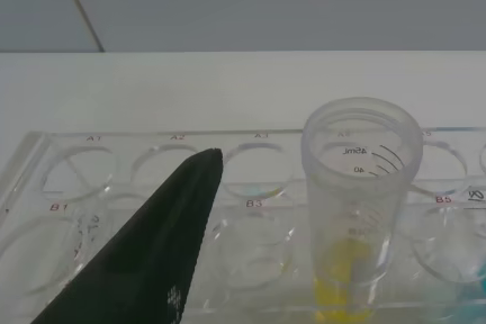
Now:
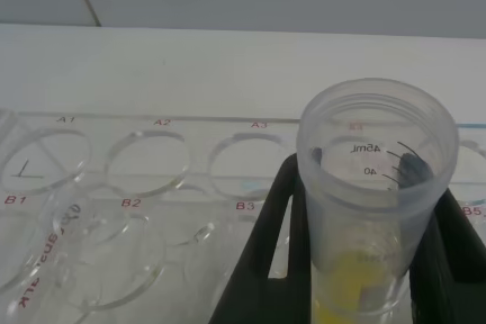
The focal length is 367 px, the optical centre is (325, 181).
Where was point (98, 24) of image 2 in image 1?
[101, 49]
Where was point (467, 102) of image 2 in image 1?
[440, 109]
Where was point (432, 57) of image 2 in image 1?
[408, 70]
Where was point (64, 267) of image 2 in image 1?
hidden
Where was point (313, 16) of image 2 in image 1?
[301, 37]
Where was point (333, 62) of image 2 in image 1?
[321, 77]
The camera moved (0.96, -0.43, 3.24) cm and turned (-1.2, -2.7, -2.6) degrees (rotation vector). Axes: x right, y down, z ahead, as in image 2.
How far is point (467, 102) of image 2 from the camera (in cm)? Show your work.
Same point in image 1: (440, 109)
Lens distortion: small
Without the rotation = (440, 109) rotated by (1.2, 2.7, 2.6) degrees = (463, 106)
Disparity in x = 463 − 467 = -4 px, too small to triangulate
Estimated depth ≈ 25.9 cm
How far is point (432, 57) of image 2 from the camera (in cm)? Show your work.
Same point in image 1: (408, 70)
Lens distortion: small
Without the rotation = (408, 70) rotated by (1.2, 2.7, 2.6) degrees = (432, 64)
Disparity in y = 64 − 57 = 7 px, too small to triangulate
Estimated depth ≈ 29.1 cm
